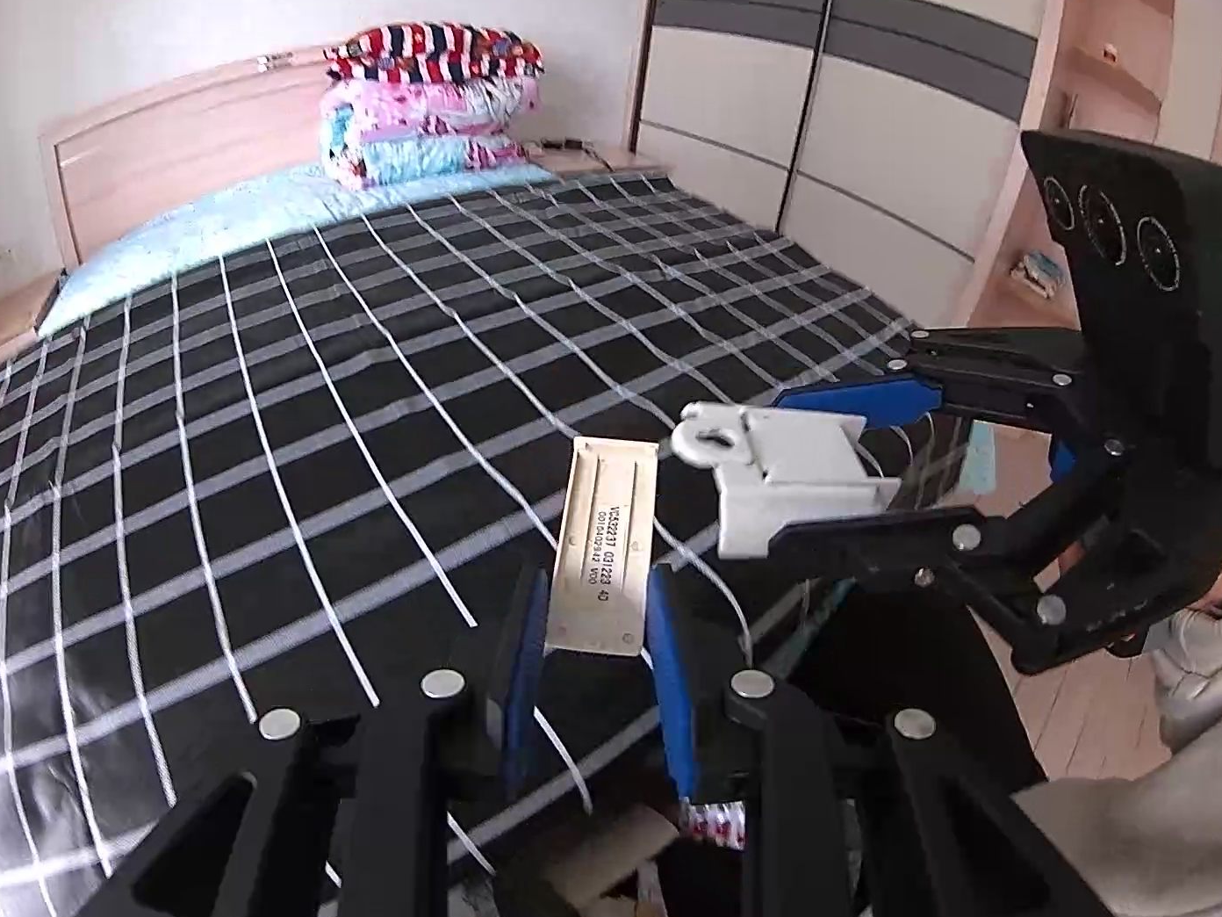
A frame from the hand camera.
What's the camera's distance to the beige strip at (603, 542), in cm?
about 13.5 cm
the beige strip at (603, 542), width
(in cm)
about 2.3 cm
